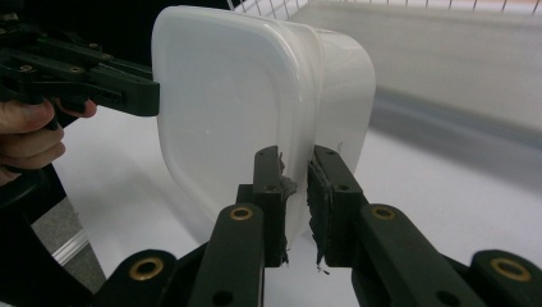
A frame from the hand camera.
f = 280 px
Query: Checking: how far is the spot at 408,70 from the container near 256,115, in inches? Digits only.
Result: 8.4
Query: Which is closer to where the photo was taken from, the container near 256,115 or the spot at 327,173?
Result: spot at 327,173
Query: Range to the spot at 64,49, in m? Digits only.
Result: 0.187
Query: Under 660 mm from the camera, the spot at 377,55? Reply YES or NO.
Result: YES.
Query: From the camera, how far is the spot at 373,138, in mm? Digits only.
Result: 250
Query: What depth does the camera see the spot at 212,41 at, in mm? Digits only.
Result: 139
